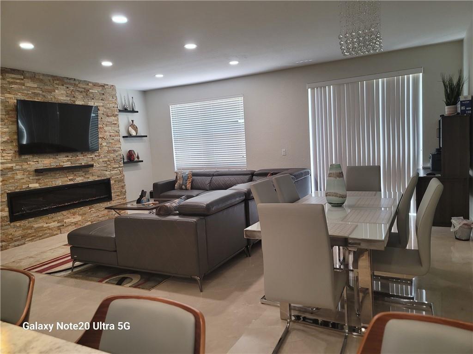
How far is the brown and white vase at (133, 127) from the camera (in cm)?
746.5
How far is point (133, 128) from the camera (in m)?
7.400
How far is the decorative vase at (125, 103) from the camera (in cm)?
724.1
